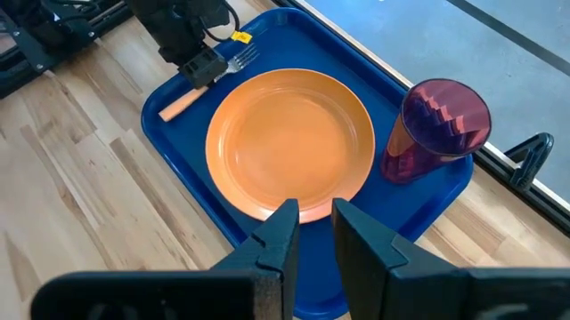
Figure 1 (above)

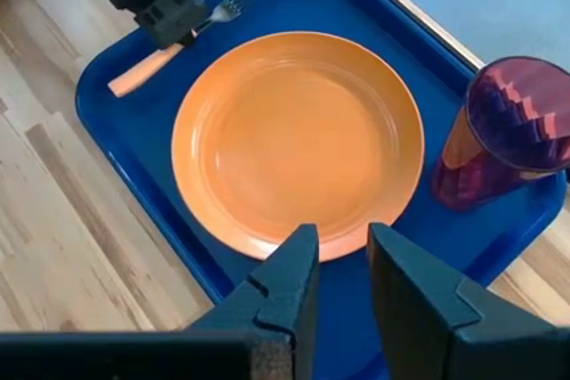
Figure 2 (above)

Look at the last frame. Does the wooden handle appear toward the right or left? left
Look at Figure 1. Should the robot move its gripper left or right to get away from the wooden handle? right
